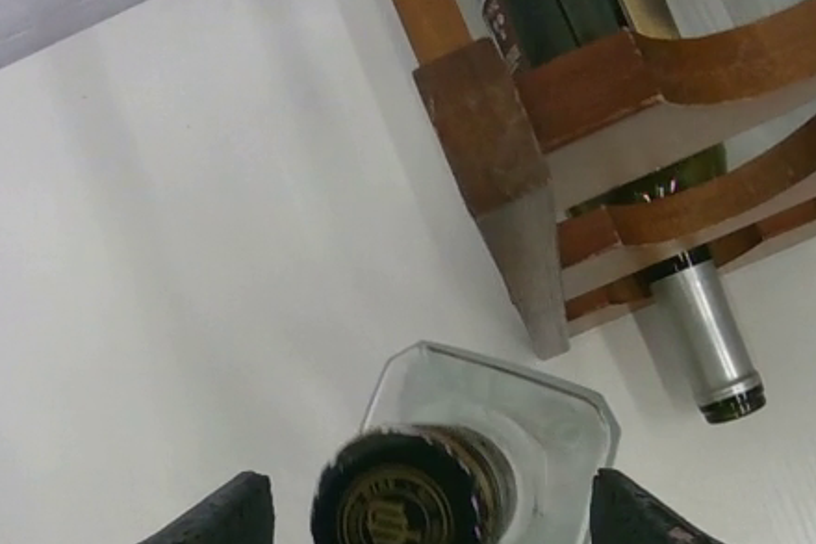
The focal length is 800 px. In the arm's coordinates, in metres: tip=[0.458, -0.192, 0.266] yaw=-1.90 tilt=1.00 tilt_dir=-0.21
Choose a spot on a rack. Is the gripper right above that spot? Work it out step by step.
Rack: at (555, 130)
Going straight down, the gripper lands at: (428, 483)
Gap right in the image ≈ 0.025 m
Gap up in the image ≈ 0.062 m
Image right, in the arm's axes = (cos(yaw), sin(yaw)) = (cos(-1.90), sin(-1.90)) = (-0.323, -0.946)
Image up, in the arm's axes = (-sin(yaw), cos(yaw)) = (0.946, -0.323)
Move = gap right × image right + gap up × image up = 0.025 × (-0.323, -0.946) + 0.062 × (0.946, -0.323) = (0.051, -0.044) m
Goal = tip + move = (0.458, -0.192) + (0.051, -0.044) = (0.509, -0.236) m
Length of the move = √(0.051² + (-0.044)²) = 0.067 m
Lined up (within 0.02 m)? 0.067 ≥ 0.02, so no
